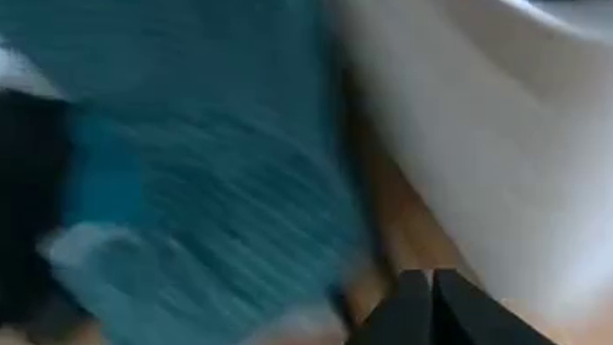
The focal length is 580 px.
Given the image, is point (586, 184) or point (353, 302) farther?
point (353, 302)

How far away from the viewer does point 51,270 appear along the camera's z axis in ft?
1.127

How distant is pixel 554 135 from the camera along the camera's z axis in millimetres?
157

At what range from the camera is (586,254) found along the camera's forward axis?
22.4cm

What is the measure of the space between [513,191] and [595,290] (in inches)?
4.04

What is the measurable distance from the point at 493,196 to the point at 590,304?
0.102m

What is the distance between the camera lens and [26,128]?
407 millimetres

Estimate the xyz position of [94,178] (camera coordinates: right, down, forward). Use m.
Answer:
(-0.125, 0.004, 0.367)

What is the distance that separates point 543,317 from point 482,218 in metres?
0.067

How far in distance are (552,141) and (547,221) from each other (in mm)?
53

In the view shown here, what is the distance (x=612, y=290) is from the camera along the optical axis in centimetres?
28.1

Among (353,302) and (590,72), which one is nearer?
(590,72)

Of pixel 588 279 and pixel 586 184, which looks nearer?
pixel 586 184

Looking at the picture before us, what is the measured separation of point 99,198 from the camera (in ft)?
1.166

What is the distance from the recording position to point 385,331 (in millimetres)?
75

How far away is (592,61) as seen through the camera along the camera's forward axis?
124 mm

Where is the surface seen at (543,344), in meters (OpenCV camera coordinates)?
(0.030, 0.022, 0.070)

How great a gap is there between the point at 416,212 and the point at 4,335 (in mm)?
257

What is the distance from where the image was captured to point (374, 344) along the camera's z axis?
71 millimetres

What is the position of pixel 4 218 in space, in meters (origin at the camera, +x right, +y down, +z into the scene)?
(-0.177, 0.028, 0.367)

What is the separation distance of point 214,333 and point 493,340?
24.6 cm
